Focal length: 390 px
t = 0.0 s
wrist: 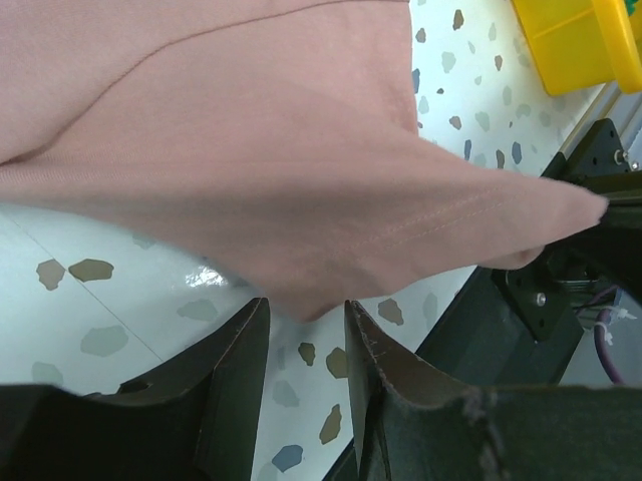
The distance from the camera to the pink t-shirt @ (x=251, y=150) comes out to 16.6 cm.
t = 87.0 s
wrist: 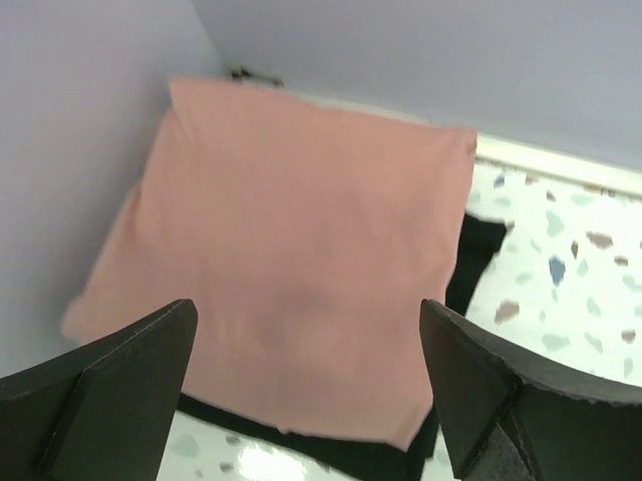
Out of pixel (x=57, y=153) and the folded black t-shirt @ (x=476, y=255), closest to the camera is pixel (x=57, y=153).
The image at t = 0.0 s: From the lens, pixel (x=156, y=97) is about 15.3 cm away.
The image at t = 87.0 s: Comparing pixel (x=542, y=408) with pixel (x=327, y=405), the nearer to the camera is pixel (x=542, y=408).
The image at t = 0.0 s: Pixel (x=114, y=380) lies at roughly 14.6 cm from the camera.
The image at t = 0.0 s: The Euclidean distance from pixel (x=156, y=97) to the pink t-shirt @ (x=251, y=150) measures 4.2 cm.
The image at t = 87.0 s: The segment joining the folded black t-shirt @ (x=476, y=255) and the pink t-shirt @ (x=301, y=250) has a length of 12.5 cm.
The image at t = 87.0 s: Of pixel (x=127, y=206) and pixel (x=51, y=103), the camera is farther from pixel (x=127, y=206).
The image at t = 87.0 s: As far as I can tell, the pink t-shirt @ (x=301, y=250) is 26.2 cm from the camera.
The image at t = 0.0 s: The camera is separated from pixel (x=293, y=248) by 15.9 cm.
